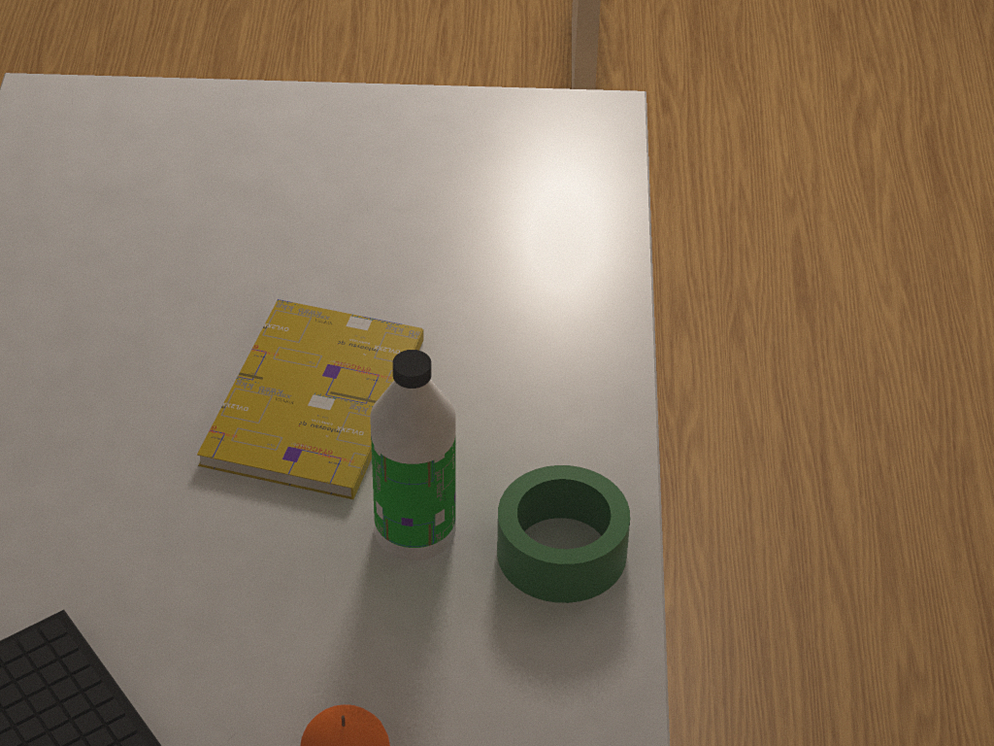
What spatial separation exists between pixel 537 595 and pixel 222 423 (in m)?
0.32

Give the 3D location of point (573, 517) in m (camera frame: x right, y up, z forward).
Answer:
(0.064, -0.120, 1.768)

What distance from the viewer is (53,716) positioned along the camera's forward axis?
159.8cm

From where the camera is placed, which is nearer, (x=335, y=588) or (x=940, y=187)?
(x=335, y=588)

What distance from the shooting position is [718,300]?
9.664 feet

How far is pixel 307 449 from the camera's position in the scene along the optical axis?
1803 millimetres

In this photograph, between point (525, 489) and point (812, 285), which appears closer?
point (525, 489)

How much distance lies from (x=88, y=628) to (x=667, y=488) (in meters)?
1.15

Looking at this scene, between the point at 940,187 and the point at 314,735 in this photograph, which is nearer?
the point at 314,735

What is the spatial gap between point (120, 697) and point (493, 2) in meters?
2.05

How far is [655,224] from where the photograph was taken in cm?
306.0

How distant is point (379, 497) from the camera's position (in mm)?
1705

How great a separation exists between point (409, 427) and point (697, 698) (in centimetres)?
93.2

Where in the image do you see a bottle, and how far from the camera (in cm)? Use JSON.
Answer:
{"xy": [414, 461], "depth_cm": 165.4}

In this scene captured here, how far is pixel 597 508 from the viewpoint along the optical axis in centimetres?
174.2

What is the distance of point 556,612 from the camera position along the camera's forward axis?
66.86 inches

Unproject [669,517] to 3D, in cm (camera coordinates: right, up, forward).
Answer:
(21.6, -18.1, 265.6)

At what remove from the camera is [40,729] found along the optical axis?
1.59 meters
